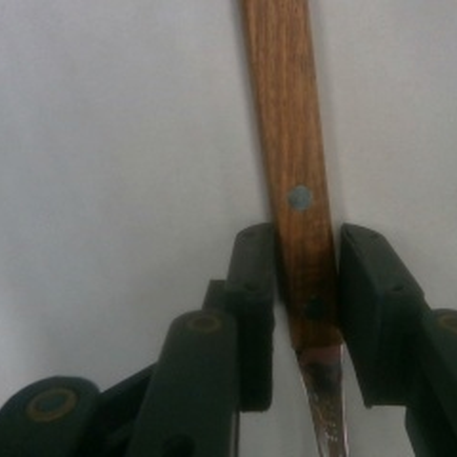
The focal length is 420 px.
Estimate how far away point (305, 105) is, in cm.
8.3
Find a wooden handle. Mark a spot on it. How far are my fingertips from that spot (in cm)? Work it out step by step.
Where the fingertips would meet: at (302, 252), depth: about 11.2 cm
Wooden handle: at (305, 231), depth: about 8.4 cm
Ahead = object depth - fingertip depth = 8.4 - 11.2 = -2.8 cm
Right of the fingertips: about -0.2 cm
Down from the fingertips: about -0.6 cm
Distance = sqrt(ahead^2 + right^2 + down^2) = sqrt((-2.8)^2 + (-0.2)^2 + (-0.6)^2) = 2.9 cm
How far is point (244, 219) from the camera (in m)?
0.11
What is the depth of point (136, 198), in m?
0.11
